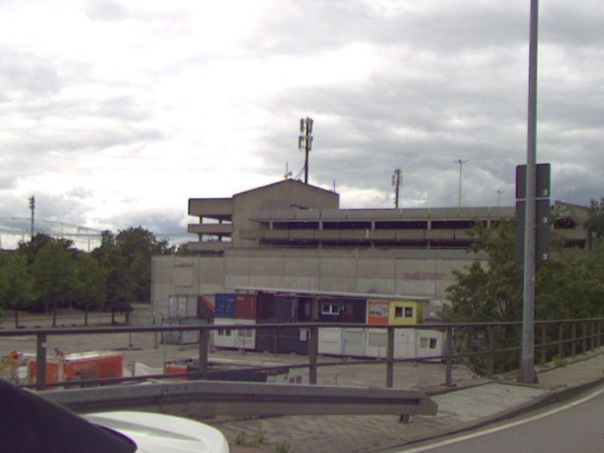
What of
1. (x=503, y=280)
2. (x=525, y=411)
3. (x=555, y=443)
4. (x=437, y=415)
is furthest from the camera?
(x=503, y=280)

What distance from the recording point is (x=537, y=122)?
596 inches

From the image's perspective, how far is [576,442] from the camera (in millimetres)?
9154

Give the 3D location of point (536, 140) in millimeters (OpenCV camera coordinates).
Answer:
(4097, -1415, 15111)

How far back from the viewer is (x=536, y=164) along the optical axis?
593 inches

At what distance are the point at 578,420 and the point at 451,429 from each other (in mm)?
2308

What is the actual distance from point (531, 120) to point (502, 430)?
6826mm

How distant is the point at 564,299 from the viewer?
108ft

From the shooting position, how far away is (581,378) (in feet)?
54.1

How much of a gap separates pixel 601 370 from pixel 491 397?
734cm

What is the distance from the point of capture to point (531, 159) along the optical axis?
49.6ft

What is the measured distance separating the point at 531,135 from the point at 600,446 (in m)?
7.25

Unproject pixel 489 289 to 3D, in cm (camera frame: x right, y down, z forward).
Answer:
(738, 250, 3343)

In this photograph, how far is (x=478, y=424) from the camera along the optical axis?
10436 mm

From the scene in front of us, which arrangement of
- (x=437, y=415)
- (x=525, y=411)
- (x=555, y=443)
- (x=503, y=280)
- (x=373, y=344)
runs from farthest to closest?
1. (x=373, y=344)
2. (x=503, y=280)
3. (x=525, y=411)
4. (x=437, y=415)
5. (x=555, y=443)

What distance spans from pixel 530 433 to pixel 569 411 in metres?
2.60

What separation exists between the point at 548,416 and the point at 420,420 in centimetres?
252

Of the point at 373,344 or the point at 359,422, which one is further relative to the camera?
the point at 373,344

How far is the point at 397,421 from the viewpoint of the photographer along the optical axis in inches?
389

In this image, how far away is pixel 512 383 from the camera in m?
14.4

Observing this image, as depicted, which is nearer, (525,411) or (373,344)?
(525,411)

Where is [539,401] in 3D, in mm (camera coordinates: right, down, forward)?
(3654, 2632, 12926)

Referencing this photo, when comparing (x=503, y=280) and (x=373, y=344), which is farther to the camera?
(x=373, y=344)
